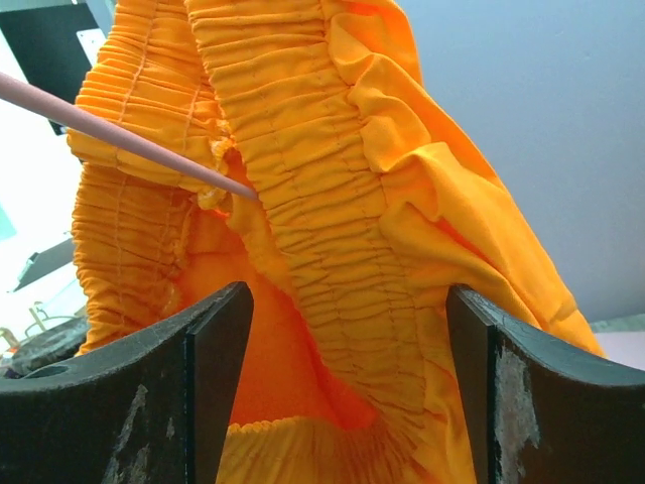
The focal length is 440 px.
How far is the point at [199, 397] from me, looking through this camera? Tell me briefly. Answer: Its depth is about 0.107 meters.
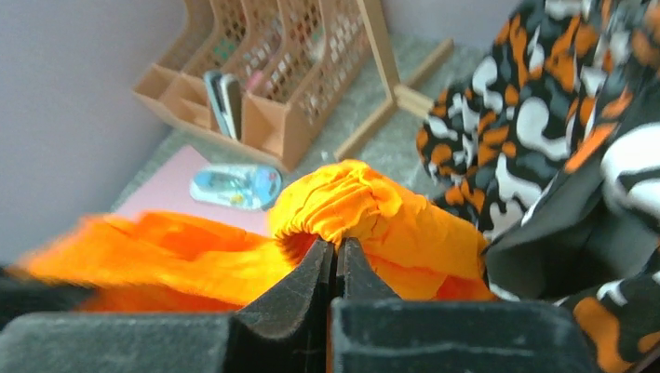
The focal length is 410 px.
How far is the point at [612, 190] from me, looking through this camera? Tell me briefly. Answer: Its depth is about 0.137 meters.
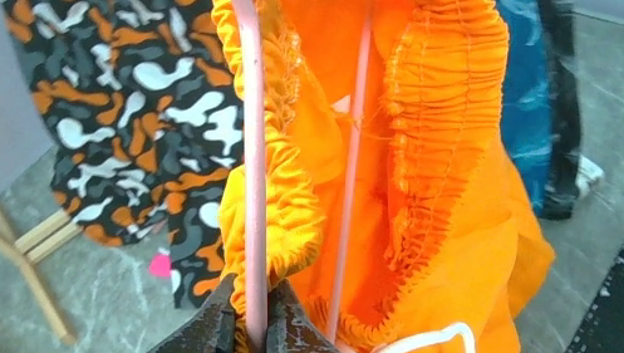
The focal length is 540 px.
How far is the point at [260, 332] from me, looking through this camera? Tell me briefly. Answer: Its depth is about 0.105 meters.
